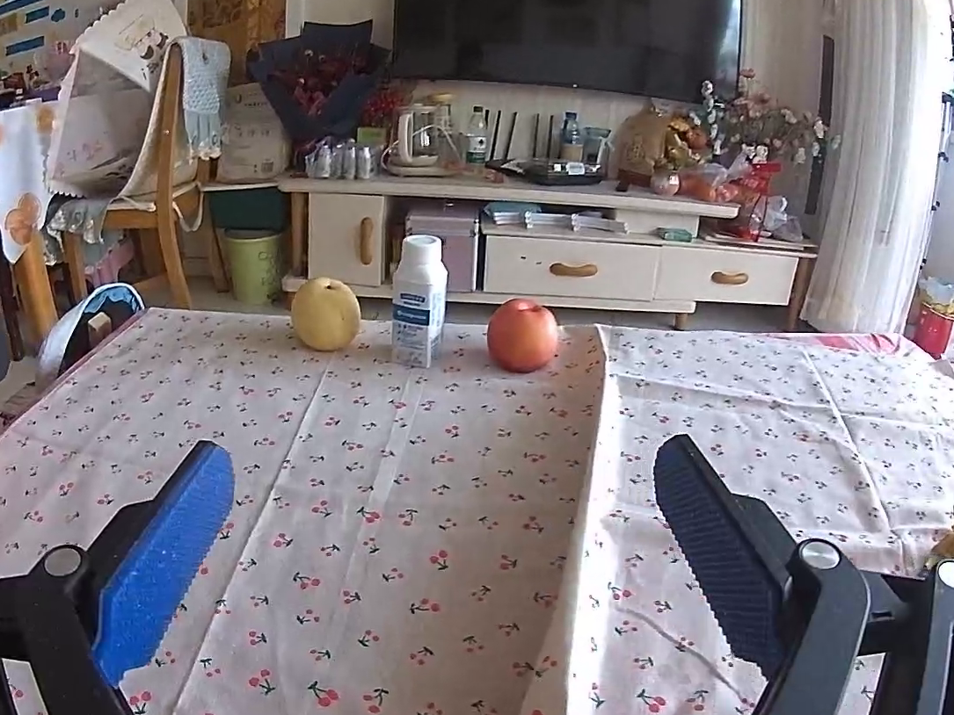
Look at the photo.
In a 1x2 grid whose cells are indexed by decreasing x, which cell contains the yellow pear, column 0 or column 1?
column 1

Does nudging the yellow pear on its right side, as the camera sees it, move it farther or closer, relative to the red apple?
farther

